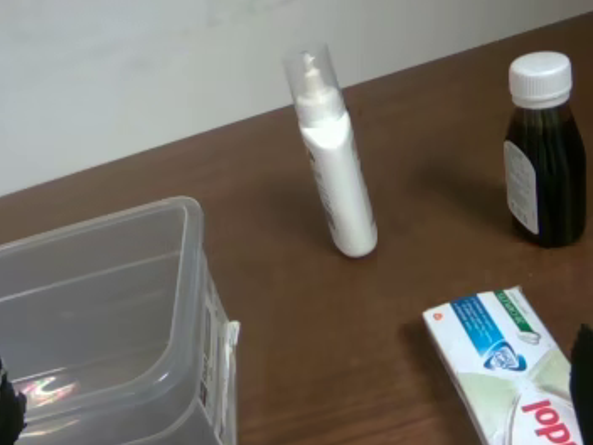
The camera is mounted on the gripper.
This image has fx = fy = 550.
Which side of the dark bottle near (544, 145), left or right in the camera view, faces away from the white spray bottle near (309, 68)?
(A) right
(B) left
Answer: A
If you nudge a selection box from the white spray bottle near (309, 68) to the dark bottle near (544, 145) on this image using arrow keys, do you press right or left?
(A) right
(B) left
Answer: A
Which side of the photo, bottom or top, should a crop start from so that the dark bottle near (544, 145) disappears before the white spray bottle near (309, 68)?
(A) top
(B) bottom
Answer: B
